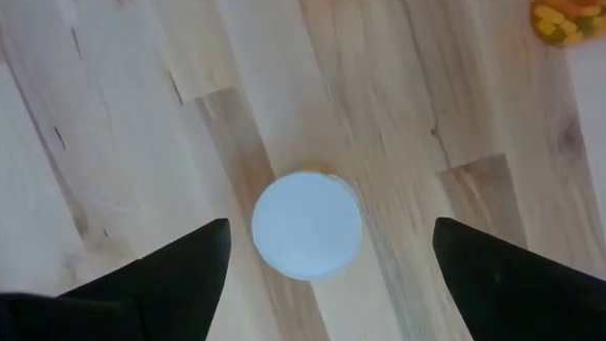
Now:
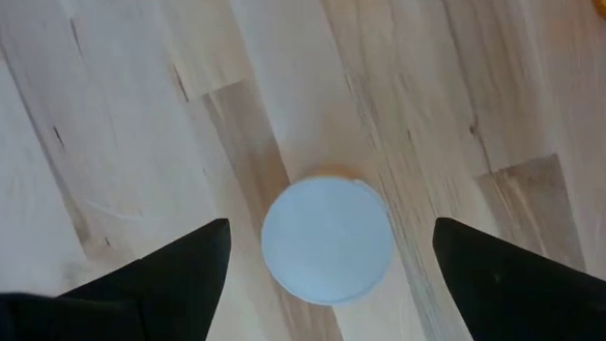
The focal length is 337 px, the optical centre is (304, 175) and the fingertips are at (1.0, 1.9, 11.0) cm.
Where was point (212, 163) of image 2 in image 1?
[204, 160]
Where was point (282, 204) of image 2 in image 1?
[268, 196]
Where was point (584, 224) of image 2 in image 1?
[528, 213]
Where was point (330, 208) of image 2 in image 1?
[311, 198]
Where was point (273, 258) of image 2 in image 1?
[262, 241]
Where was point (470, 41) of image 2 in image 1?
[432, 55]
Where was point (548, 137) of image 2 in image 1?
[497, 138]
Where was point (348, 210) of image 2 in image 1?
[325, 199]
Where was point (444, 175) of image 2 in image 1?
[410, 171]
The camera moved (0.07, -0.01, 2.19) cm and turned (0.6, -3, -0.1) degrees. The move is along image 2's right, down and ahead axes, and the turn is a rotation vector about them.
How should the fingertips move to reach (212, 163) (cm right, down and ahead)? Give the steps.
In image 1: (204, 160)
Lens distortion: small
Corrected for the turn = (204, 160) rotated by (-0.6, 3, 0.1) degrees = (223, 164)
Parallax in x = 223 − 212 = 11 px
Pixels from centre = 223 − 304 = -81 px
Depth = (focal length × move right − pixels from centre × move ahead) ÷ parallax = (337 × 0.07 − (-81) × 2.19) ÷ 11 = (23.59 − (-177.39)) ÷ 11 = 200.98 ÷ 11 = 18.3 cm
Right of the camera = (x − centre x) × depth ÷ focal length = (212 − 304) × 18.3 ÷ 337 = -5.0 cm
Down from the camera = (y − centre y) × depth ÷ focal length = (163 − 175) × 18.3 ÷ 337 = -0.7 cm
From the fingertips = (right, down, depth) − fingertips = (-5.0, -0.7, 18.3) − (1.0, 1.9, 11.0) = (-6.0, -2.6, 7.3) cm
If I closed now, would that point be between the fingertips? no
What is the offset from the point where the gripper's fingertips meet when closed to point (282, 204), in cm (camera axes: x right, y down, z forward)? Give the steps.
In image 1: (268, 196)
Lens distortion: small
Corrected for the turn = (268, 196) rotated by (-0.6, 3, 0.1) degrees = (286, 199)
Parallax in y = 199 − 204 = -5 px, too small to triangulate
Depth by eye ≈ 11.3 cm
Right of the camera = (x − centre x) × depth ÷ focal length = (282 − 304) × 11.3 ÷ 337 = -0.7 cm
Down from the camera = (y − centre y) × depth ÷ focal length = (204 − 175) × 11.3 ÷ 337 = 1.0 cm
From the fingertips = (right, down, depth) − fingertips = (-0.7, 1.0, 11.3) − (1.0, 1.9, 11.0) = (-1.7, -0.9, 0.3) cm
If I closed now, would that point be between the fingertips? maybe
